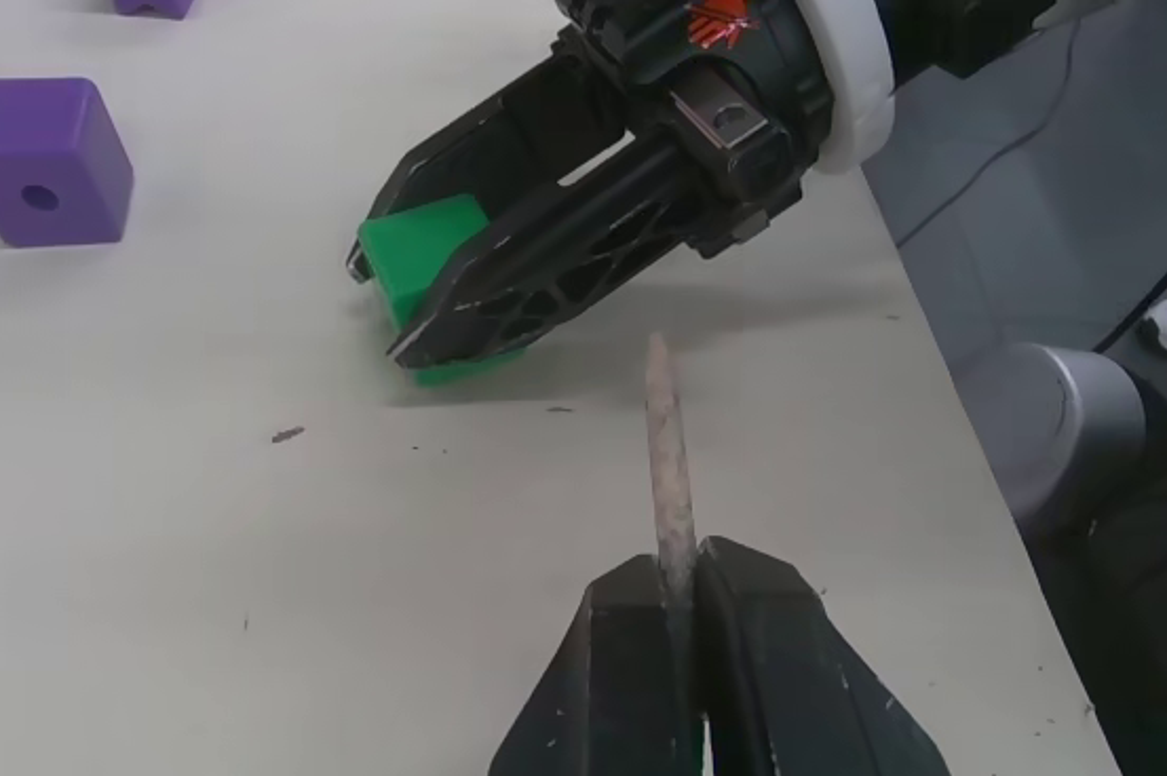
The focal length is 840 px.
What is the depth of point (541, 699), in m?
0.072
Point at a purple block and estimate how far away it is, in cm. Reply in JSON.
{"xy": [39, 152], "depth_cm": 18.8}
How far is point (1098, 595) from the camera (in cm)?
33.7
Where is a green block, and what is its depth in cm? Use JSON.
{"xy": [408, 247], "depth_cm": 17.5}
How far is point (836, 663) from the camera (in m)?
0.071
